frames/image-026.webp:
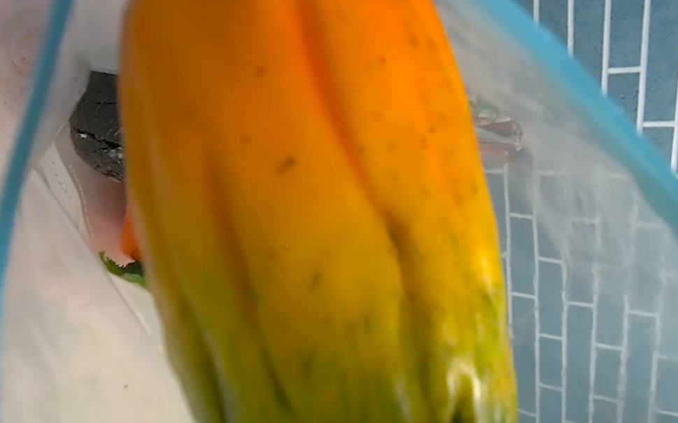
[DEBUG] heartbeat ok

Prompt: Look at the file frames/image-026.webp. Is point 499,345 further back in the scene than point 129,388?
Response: no

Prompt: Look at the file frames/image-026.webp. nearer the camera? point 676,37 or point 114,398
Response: point 114,398

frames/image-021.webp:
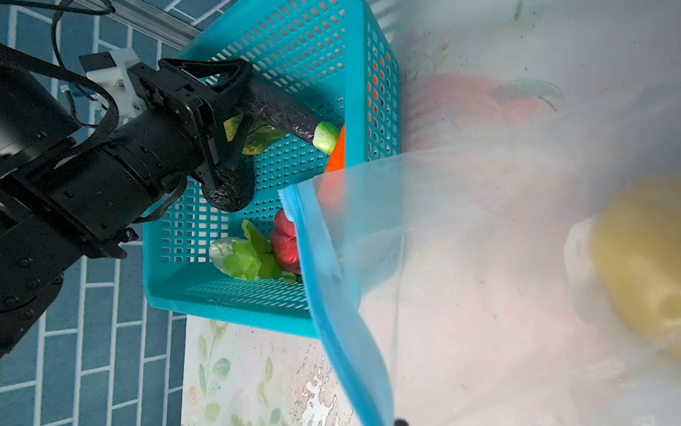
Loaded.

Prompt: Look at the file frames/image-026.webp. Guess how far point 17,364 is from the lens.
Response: about 256 millimeters

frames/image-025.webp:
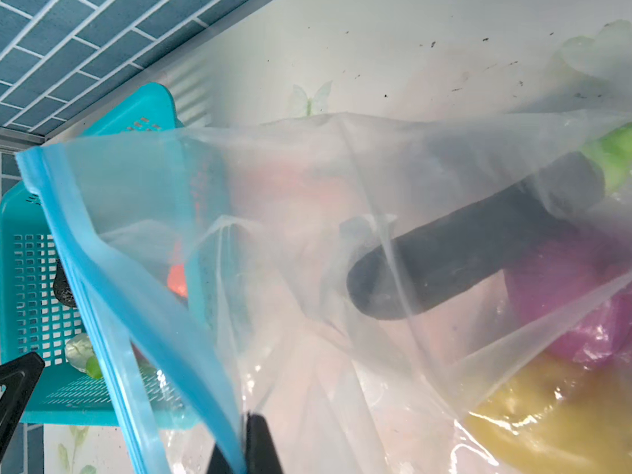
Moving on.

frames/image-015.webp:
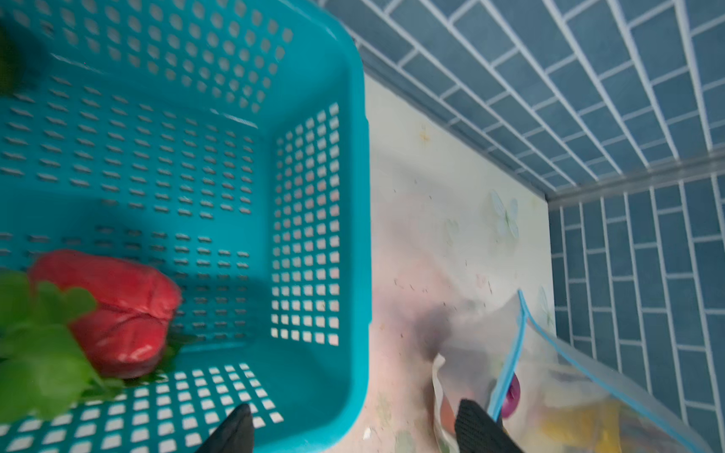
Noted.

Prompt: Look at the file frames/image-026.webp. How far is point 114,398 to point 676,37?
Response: about 628 millimeters

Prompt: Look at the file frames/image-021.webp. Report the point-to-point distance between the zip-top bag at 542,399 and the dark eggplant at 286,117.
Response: about 306 millimeters

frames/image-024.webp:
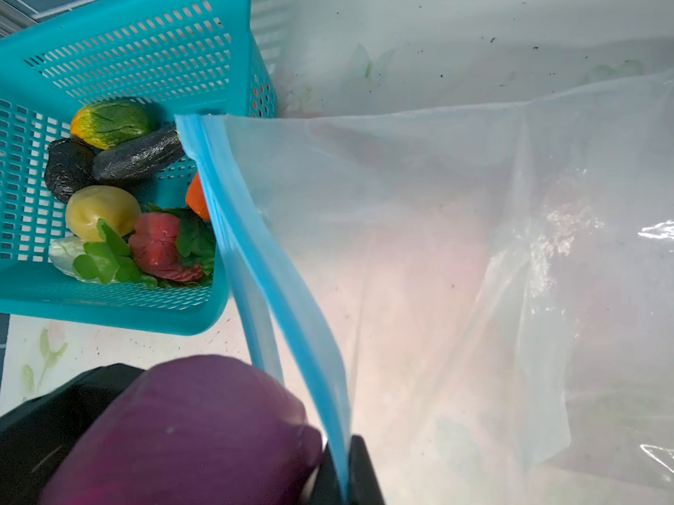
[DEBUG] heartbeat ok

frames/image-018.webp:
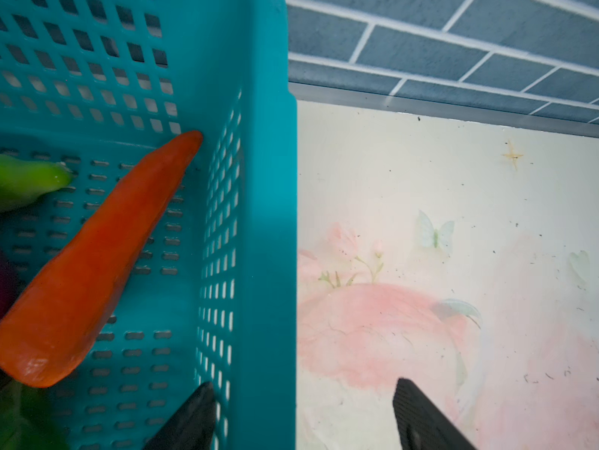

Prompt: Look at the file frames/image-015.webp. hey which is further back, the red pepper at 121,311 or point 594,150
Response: point 594,150

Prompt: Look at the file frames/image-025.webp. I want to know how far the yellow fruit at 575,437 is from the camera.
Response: about 245 millimeters

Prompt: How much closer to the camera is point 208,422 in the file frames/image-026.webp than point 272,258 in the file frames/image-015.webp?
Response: 178 millimeters

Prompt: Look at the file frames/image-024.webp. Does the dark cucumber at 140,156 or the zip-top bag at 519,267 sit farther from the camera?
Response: the dark cucumber

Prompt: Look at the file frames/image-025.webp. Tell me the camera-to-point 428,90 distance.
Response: about 315 millimeters

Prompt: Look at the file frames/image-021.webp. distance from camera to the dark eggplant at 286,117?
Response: about 330 millimeters

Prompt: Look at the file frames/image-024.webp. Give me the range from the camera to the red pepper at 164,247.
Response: about 291 millimeters

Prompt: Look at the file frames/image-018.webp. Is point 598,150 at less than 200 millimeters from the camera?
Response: no

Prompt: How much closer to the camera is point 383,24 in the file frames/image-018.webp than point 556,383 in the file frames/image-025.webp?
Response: 47 millimeters

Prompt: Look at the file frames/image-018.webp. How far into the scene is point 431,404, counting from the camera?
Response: about 75 millimeters

